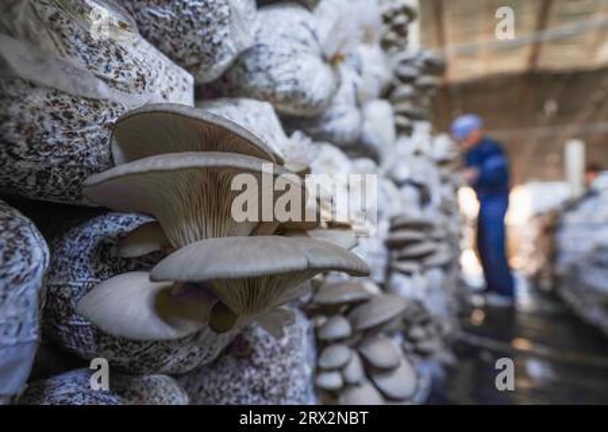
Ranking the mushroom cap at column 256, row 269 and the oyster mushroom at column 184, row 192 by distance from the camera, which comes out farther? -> the oyster mushroom
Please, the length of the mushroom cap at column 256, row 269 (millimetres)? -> 102 mm
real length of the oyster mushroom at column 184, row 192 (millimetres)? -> 114 mm
